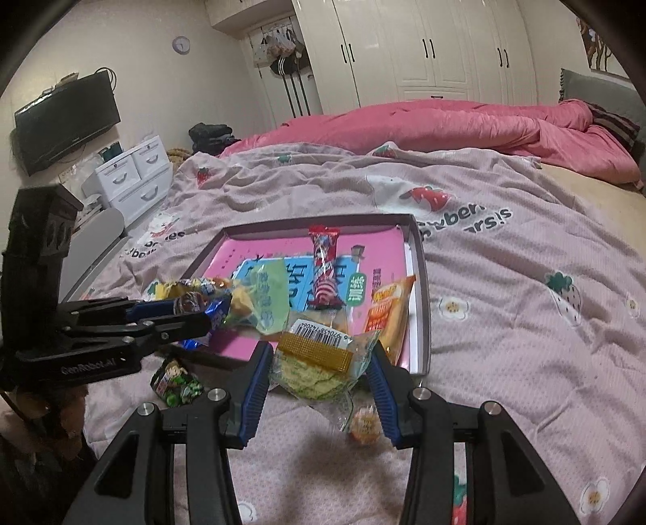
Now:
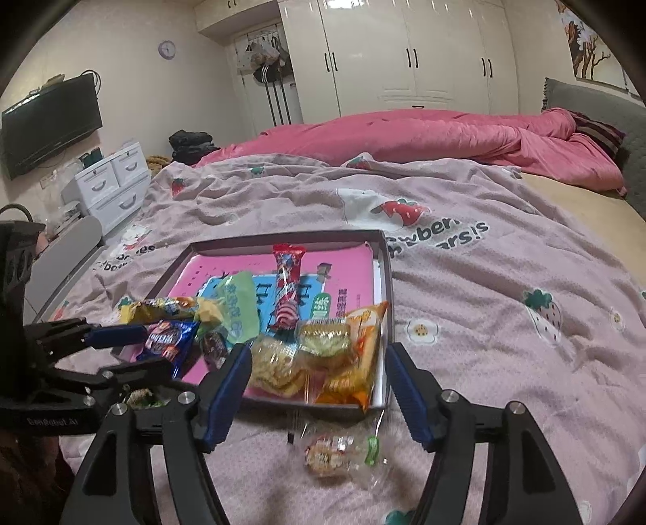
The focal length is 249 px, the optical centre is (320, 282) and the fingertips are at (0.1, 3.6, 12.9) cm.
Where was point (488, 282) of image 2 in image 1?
[513, 264]
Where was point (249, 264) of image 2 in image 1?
[284, 247]
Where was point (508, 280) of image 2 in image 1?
[532, 263]
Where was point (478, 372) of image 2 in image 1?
[506, 346]
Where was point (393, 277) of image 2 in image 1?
[425, 258]
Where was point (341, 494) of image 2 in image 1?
[380, 464]
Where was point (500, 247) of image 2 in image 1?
[523, 232]
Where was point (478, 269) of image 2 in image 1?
[504, 252]
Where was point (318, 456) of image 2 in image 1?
[362, 423]
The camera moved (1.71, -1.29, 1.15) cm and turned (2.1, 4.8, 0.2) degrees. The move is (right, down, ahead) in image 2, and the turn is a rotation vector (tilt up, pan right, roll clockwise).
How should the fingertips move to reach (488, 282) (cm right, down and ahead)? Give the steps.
Match in image 1: (513, 264)
Lens distortion: too large to triangulate
Estimated depth ≈ 22.7 cm
Right of the camera ≈ 18.5 cm
Down from the camera ≈ 0.0 cm
From the fingertips = (right, down, depth) - fingertips = (18.5, 0.0, 22.7) - (0.1, 3.6, 12.9) = (18.4, -3.6, 9.8) cm
Is that point where the fingertips would close? no
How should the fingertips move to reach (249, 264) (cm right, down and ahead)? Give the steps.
Match in image 1: (284, 247)
Lens distortion: too large to triangulate
Estimated depth ≈ 34.3 cm
Right of the camera ≈ -10.0 cm
Down from the camera ≈ -2.5 cm
From the fingertips = (right, down, depth) - fingertips = (-10.0, -2.5, 34.3) - (0.1, 3.6, 12.9) = (-10.1, -6.1, 21.4) cm
Is that point where the fingertips would close? no
